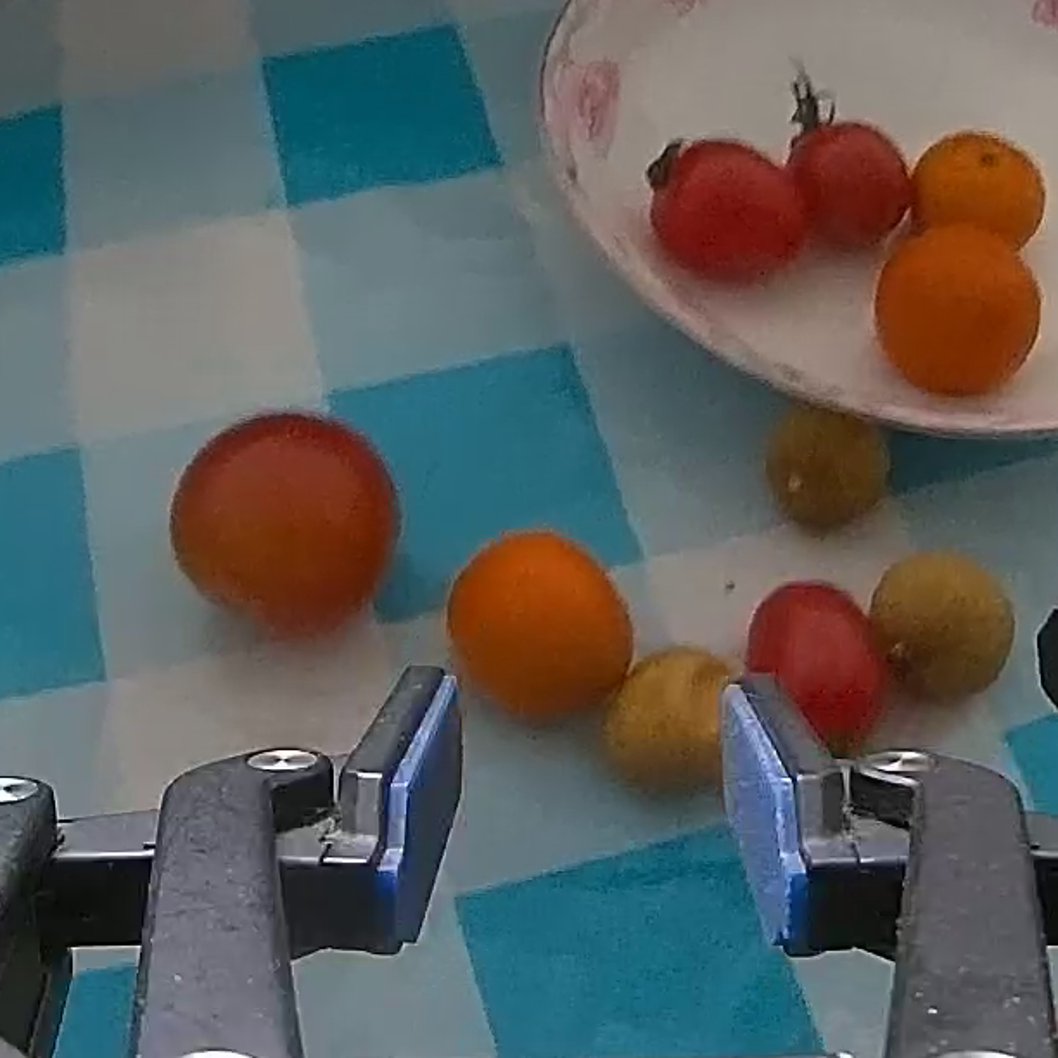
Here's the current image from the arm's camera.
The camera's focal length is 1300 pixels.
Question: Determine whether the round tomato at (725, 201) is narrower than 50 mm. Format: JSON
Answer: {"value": true}

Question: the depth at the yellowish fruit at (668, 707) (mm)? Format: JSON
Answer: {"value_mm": 226}

